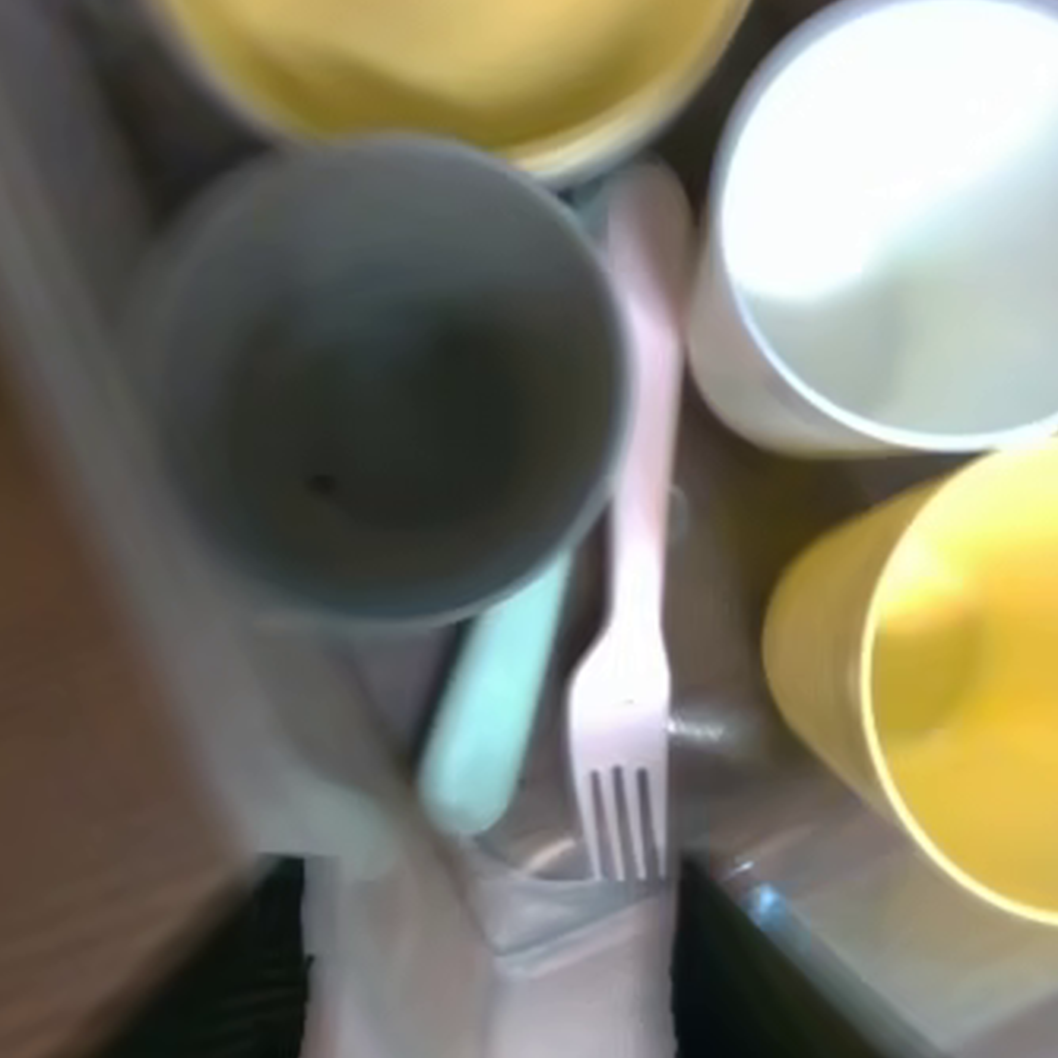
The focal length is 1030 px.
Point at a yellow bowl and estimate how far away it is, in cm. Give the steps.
Location: (530, 61)
Endpoints: (204, 74), (704, 74)
Apparent span = 704 - 204 = 500 px
Real span ~ 9.0 cm
Distance from the camera = focal length * real span / apparent span = 1030 * 9.0 / 500 = 18.5 cm
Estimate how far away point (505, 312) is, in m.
0.179
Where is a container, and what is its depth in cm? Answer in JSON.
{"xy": [64, 131], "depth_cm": 24.9}
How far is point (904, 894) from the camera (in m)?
0.244
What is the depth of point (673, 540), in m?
0.248
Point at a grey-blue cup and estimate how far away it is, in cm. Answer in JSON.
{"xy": [381, 312], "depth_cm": 19.1}
